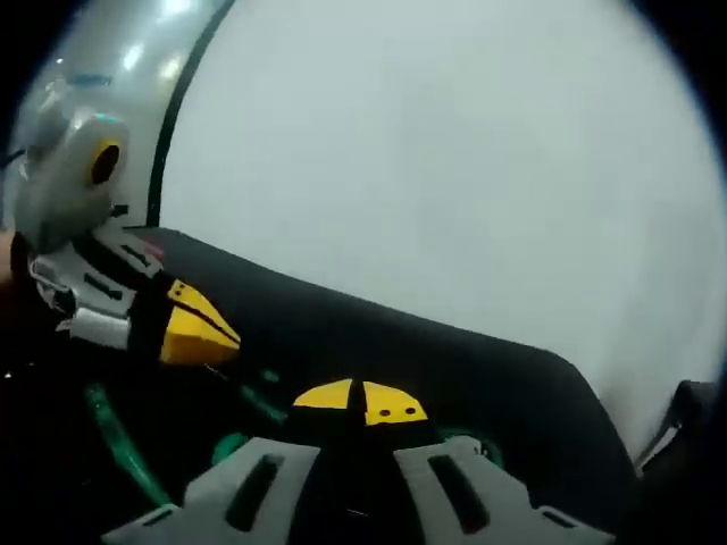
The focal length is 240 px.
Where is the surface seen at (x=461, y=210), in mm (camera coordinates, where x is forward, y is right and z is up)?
(340, 156, 95)

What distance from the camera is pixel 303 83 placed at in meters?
0.385

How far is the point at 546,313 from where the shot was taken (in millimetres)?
312

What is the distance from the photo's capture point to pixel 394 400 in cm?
8.6

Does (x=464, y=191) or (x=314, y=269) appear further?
(x=314, y=269)

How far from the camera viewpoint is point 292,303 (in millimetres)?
310

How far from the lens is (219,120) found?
1.582 feet

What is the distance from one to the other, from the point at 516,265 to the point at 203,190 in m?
0.746

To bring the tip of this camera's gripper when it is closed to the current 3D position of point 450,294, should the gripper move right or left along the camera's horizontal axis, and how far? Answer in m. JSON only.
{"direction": "right", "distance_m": 0.134}

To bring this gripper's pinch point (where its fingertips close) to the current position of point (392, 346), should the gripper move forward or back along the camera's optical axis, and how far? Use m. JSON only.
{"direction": "forward", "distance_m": 0.120}

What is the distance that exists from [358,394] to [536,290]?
1.196 feet

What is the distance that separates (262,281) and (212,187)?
1.172 feet

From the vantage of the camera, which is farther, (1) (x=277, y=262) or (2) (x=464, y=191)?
(1) (x=277, y=262)

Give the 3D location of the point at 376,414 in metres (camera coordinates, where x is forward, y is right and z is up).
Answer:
(0.076, 0.006, -0.052)

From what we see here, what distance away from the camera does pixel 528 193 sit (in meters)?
0.294

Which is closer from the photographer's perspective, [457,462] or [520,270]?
[457,462]

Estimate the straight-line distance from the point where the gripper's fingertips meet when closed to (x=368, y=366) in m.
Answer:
0.070

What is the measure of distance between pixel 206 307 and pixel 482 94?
1.517ft

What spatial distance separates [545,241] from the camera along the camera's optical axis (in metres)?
0.296

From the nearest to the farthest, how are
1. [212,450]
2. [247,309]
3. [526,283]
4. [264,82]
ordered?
1. [212,450]
2. [247,309]
3. [526,283]
4. [264,82]

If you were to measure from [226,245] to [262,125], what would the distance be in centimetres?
30.3

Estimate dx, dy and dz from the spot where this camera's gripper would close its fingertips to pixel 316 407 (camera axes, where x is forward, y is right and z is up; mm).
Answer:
(-49, -28, 5)

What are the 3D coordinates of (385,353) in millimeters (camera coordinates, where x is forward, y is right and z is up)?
(228, 25, -81)

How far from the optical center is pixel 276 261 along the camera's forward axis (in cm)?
47.7

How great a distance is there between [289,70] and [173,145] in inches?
21.84

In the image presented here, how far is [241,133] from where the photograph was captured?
0.461 meters

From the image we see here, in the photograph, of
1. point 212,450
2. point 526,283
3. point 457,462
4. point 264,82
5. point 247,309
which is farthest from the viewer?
point 264,82
